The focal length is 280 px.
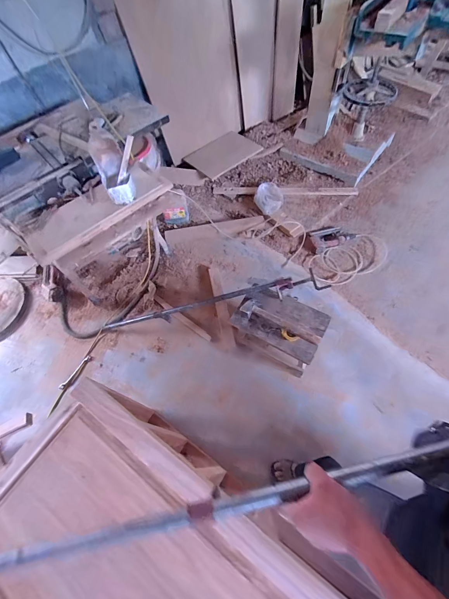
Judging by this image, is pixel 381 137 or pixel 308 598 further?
pixel 381 137

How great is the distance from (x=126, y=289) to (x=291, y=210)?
1228 millimetres

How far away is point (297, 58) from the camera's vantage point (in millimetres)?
2113

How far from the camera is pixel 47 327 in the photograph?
152.3 cm

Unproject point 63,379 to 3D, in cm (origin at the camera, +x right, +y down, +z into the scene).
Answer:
(-80.4, 39.9, 139.6)

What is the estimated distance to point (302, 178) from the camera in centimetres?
201.6

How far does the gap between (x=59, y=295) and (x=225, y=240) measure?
1.044 metres

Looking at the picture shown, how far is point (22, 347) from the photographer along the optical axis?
151.0cm

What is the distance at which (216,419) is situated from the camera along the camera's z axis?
1.249 meters

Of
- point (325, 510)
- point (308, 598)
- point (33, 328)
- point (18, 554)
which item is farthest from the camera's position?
point (33, 328)

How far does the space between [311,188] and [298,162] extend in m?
0.238

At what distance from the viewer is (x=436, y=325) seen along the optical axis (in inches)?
55.65

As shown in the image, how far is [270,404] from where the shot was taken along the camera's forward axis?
129.3cm

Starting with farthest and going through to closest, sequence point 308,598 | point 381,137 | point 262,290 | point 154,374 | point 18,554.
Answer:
point 381,137 > point 154,374 > point 262,290 > point 308,598 > point 18,554

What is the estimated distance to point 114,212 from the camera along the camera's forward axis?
1.005 m

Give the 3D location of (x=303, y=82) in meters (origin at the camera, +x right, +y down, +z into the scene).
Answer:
(0.640, -1.766, 2.276)

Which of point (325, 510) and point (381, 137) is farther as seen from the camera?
point (381, 137)

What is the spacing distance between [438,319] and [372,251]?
0.522 m

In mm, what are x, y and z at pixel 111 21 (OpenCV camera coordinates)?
(-576, -1414, 1422)

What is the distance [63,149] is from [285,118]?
1840 mm

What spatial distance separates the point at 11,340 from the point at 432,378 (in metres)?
2.116

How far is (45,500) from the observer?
63.9 cm

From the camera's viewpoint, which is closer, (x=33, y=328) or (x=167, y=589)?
(x=167, y=589)
